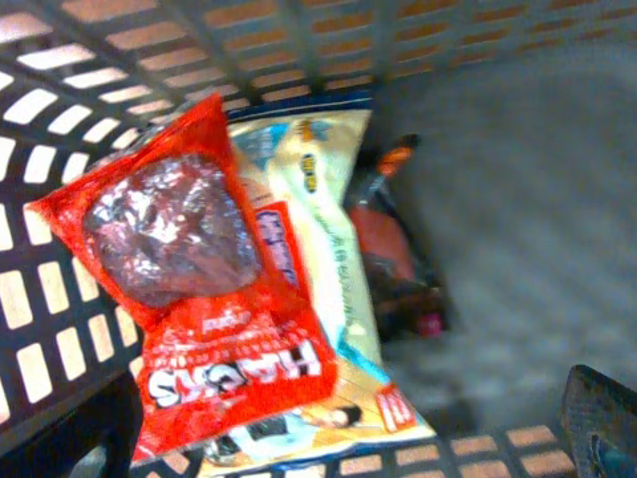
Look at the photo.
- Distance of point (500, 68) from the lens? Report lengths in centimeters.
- 25.0 cm
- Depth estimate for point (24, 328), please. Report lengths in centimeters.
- 20.6 cm
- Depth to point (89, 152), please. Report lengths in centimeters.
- 24.3 cm
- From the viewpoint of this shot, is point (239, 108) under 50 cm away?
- Yes
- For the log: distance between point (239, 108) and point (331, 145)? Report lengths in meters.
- 0.069 m
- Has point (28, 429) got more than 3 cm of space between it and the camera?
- Yes
